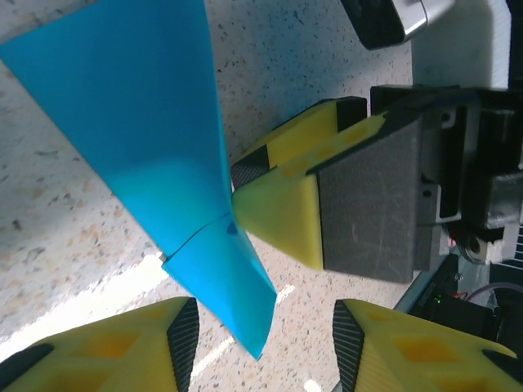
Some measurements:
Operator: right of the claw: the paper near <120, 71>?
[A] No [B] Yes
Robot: [A] No
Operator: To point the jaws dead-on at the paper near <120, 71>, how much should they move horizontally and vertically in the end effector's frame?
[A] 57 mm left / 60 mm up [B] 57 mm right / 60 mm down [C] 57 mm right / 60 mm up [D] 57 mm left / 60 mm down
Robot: [A] 57 mm left / 60 mm up
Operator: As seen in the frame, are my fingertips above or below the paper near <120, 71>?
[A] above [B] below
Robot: [B] below
